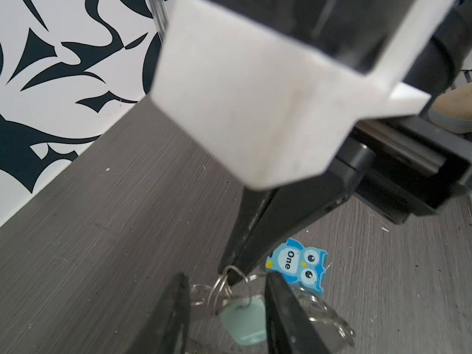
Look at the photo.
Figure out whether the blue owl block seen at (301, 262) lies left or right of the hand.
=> Confirmed: right.
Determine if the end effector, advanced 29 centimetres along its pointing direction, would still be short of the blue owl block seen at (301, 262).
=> No.
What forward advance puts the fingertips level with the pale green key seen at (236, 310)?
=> I'd say 1.0 centimetres.
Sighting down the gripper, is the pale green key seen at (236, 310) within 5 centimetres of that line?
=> Yes.
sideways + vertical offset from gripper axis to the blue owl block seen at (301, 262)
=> Move the gripper 9.6 centimetres right and 16.7 centimetres down.
